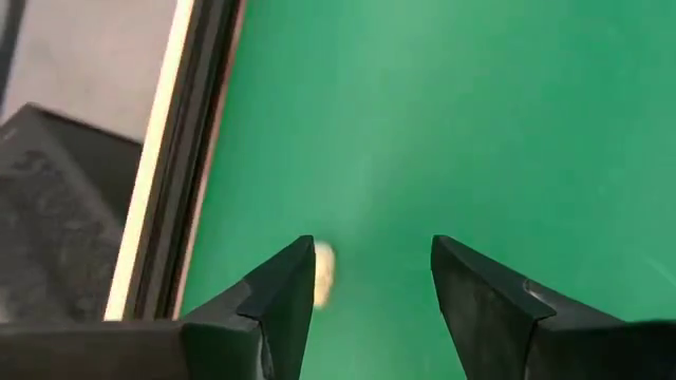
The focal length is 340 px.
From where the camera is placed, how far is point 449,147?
0.637 ft

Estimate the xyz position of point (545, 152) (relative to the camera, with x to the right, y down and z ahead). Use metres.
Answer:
(0.111, -0.022, 0.185)

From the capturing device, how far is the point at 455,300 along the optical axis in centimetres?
8.7

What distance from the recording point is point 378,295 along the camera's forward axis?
0.625 ft

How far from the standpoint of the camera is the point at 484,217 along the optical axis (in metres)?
0.186

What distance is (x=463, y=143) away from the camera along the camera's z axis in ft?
0.634

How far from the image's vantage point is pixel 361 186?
0.656 ft

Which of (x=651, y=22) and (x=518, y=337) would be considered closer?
(x=518, y=337)

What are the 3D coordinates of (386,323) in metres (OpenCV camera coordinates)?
(0.025, 0.072, 0.188)

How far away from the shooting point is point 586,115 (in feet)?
0.602

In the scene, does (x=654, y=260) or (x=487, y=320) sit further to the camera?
(x=654, y=260)

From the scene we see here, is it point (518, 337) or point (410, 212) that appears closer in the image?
point (518, 337)

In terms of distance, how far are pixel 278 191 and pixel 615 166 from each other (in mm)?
186

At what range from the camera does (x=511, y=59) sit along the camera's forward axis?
0.637ft

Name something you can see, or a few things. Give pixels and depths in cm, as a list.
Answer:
- trinket (323, 270): 19.0 cm

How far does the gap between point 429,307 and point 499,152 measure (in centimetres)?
9.4

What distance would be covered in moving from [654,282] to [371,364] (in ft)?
0.488

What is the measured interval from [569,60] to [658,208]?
9.0cm
